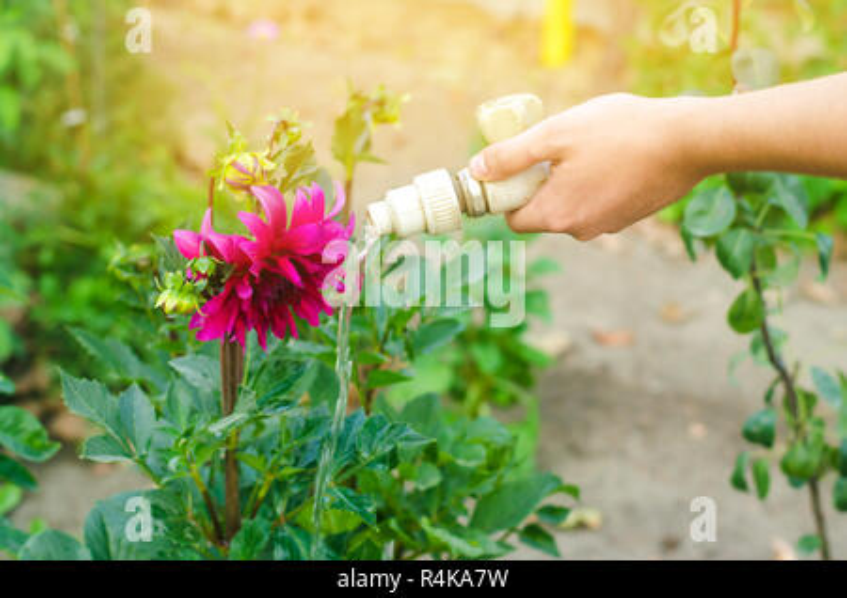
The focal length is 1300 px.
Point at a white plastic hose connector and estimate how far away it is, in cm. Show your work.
Pixel: (462, 188)
Edge pixels: (379, 234), (543, 115)
Span in the image = √((543 - 379)² + (234 - 115)²) = 203 px
Real span ≈ 12.6 cm
Distance from the camera = focal length · real span / span in the image = 1300 · 12.6 / 203 = 80.7 cm
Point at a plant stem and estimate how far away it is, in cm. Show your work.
Pixel: (793, 410)
Edge pixels: (755, 264), (831, 557)
Span in the image = √((831 - 755)² + (557 - 264)²) = 303 px
Real span ≈ 23.7 cm
Distance from the camera = focal length · real span / span in the image = 1300 · 23.7 / 303 = 101.7 cm
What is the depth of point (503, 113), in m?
0.831
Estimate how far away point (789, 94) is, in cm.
77.1
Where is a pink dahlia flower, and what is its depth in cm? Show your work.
Pixel: (271, 266)
Edge pixels: (198, 333), (343, 200)
Span in the image = √((343 - 198)² + (333 - 200)²) = 197 px
Real span ≈ 10.8 cm
Distance from the camera = focal length · real span / span in the image = 1300 · 10.8 / 197 = 71.3 cm
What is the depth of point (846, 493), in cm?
101.7
